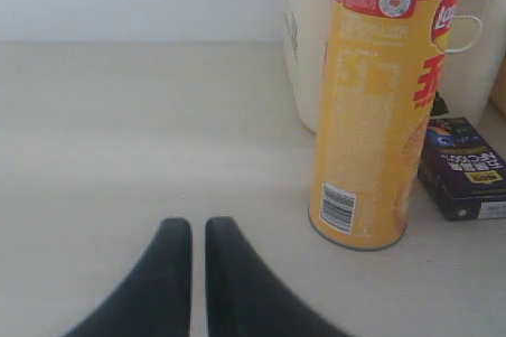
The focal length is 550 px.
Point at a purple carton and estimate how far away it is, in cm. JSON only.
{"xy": [472, 185], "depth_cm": 36.9}
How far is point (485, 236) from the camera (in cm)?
37.5
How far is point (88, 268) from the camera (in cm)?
36.1
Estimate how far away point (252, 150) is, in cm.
47.2
